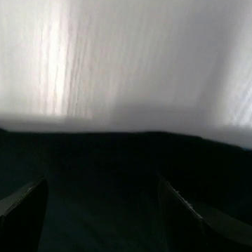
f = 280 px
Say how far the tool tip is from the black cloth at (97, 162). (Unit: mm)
14 mm in a straight line.

